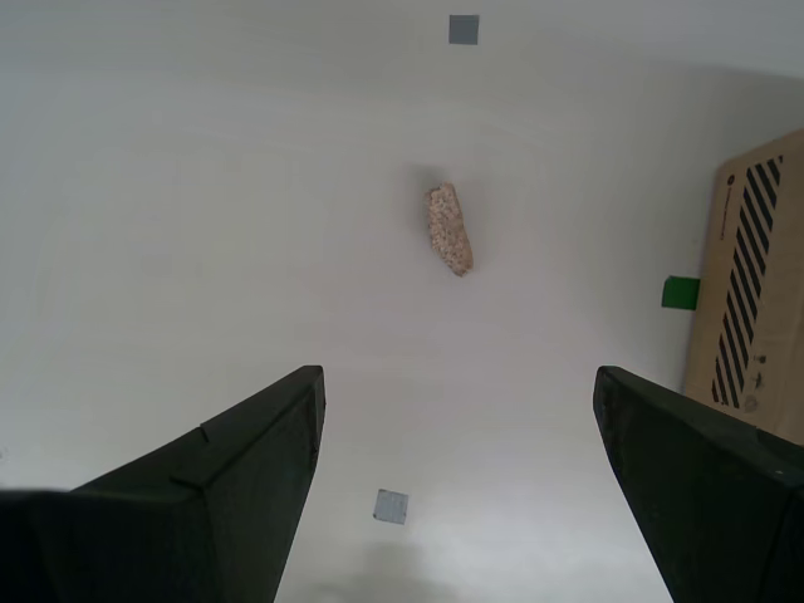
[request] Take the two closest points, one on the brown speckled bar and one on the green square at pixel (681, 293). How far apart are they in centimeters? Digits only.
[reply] 15
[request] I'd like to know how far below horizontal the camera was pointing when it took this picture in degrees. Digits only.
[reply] 87
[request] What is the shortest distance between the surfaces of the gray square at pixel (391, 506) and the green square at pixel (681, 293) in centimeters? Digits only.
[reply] 25
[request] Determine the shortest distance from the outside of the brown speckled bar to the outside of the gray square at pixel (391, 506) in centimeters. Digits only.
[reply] 18
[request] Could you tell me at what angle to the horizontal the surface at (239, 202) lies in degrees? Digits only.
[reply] 0
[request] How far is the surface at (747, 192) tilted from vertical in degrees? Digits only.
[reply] 2
